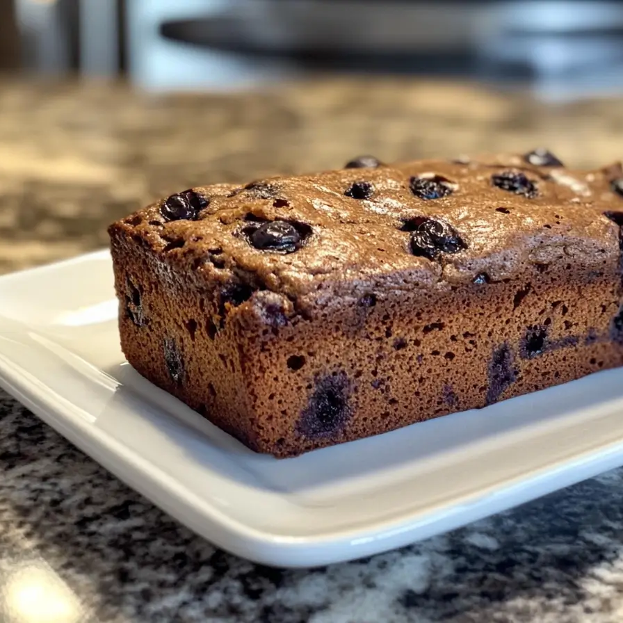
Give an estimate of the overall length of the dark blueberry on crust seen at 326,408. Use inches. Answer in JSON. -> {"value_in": 0.7}
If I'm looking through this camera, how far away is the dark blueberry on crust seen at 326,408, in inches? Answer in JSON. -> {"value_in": 14.0}
